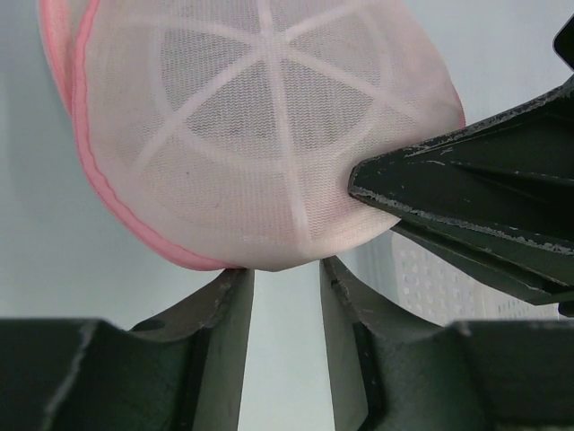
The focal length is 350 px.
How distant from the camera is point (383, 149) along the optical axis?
112 mm

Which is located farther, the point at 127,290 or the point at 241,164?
the point at 127,290

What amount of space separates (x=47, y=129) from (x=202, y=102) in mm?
118

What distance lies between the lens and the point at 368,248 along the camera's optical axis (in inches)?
10.65

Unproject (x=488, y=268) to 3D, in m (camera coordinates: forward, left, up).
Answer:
(0.114, -0.066, -0.016)

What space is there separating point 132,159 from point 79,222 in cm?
9.1

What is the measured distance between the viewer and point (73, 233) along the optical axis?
175mm

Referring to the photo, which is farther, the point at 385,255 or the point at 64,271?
the point at 385,255

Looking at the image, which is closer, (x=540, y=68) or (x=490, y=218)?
(x=490, y=218)

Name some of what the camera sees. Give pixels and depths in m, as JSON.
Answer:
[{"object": "bag", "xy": [260, 135], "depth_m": 0.102}]

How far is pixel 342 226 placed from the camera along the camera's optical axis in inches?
4.38

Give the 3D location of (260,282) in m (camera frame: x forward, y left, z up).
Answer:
(0.225, 0.018, -0.040)

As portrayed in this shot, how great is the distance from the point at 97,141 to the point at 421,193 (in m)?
0.102

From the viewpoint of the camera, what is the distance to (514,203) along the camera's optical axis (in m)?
0.097

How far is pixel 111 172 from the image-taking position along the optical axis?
0.111m

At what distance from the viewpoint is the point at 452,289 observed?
0.316 metres

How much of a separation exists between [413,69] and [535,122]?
0.042 m

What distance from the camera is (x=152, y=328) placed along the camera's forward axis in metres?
0.071
